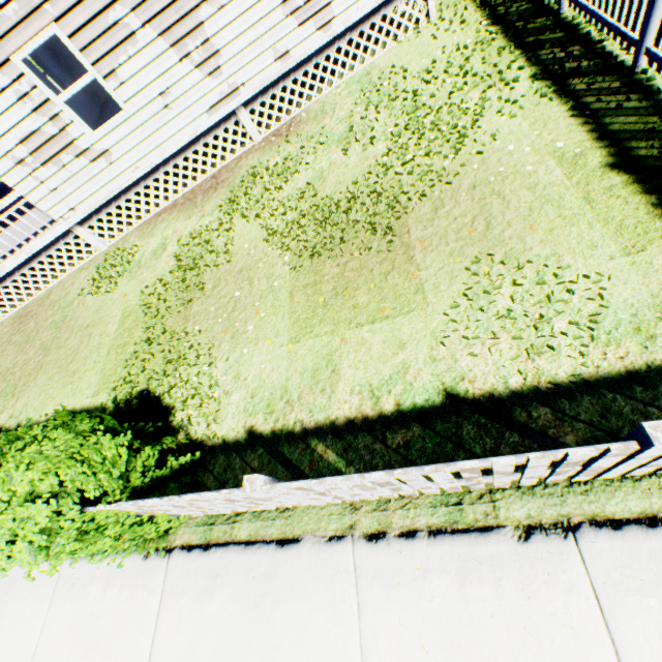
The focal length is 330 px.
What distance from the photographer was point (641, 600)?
2.23m

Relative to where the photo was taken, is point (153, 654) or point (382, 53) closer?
point (153, 654)

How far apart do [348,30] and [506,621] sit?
1026 cm

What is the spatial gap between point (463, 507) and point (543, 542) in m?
0.59

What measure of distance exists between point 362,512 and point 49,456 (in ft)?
9.48

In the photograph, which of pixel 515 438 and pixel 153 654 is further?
pixel 153 654

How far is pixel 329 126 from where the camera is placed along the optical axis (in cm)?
730

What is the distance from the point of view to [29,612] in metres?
4.12

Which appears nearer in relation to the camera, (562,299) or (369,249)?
(562,299)

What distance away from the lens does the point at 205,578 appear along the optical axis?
136 inches

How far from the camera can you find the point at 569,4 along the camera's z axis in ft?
18.9

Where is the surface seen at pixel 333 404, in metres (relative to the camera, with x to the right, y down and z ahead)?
(0.03, 0.89, 3.96)

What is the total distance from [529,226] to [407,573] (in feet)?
13.2

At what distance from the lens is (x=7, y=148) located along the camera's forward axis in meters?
6.76

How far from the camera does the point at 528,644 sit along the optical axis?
2.34 metres

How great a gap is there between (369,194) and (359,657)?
5.66 meters

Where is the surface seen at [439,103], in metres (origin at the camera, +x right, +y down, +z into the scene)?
(1.95, -4.10, 5.98)

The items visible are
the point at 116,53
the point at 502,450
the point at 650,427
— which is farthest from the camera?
the point at 116,53

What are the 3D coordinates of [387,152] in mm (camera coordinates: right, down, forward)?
(1015, -3213, 5961)

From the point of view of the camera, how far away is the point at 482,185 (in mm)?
4711

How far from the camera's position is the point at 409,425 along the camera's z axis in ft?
11.5

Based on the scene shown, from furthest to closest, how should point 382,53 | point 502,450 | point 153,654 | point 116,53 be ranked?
point 382,53 > point 116,53 > point 153,654 > point 502,450

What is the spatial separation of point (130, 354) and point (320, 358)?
387cm
